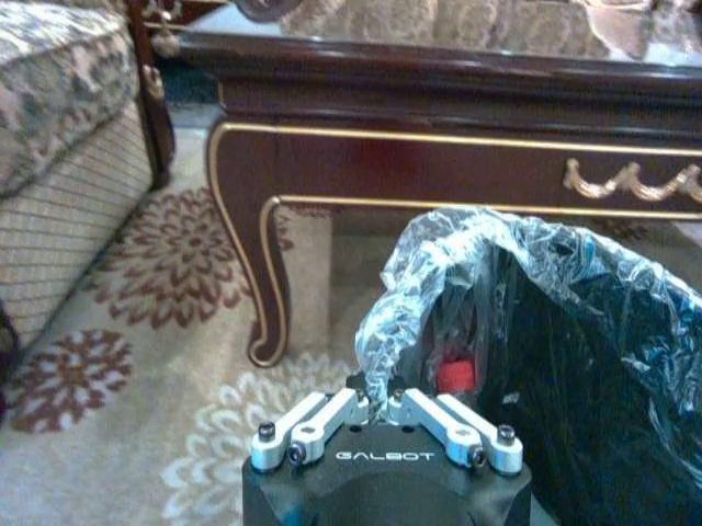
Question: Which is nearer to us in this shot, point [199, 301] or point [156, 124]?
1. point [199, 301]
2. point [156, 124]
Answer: 1

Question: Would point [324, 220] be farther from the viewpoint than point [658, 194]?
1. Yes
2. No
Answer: 1

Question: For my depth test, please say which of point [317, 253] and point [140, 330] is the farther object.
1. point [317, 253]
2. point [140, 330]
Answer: 1

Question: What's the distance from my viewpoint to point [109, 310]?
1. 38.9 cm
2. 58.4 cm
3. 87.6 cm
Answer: 3

